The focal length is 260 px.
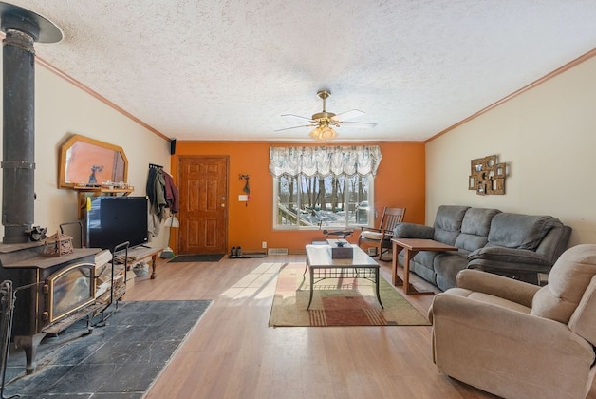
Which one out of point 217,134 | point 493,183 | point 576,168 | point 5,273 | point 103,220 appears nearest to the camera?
point 5,273

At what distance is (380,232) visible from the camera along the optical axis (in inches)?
187

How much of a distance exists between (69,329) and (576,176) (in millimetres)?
4938

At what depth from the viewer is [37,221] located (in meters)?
2.48

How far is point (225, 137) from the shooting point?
5.12 m

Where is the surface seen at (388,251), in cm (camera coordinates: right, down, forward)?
(187, 107, 527)

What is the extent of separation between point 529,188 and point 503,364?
7.78 feet

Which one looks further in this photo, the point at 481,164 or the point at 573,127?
the point at 481,164

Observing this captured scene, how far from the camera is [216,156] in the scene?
538 centimetres

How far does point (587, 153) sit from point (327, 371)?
2974 millimetres

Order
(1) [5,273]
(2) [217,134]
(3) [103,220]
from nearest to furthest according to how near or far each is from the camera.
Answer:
1. (1) [5,273]
2. (3) [103,220]
3. (2) [217,134]

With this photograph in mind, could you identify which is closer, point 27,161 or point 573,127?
point 27,161

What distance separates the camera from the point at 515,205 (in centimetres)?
317

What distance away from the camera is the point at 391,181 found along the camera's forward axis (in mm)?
5466

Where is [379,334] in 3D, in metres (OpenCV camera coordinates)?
(0.71, 1.19, 2.25)

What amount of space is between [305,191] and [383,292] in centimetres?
282

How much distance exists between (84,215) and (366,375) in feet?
11.0

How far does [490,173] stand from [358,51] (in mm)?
2736

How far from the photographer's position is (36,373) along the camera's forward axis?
1773mm

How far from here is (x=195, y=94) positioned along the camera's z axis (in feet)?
10.2

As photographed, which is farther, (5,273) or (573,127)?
(573,127)

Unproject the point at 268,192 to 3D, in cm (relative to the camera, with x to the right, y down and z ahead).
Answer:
(-63, -15, 543)

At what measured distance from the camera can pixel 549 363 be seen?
139 cm
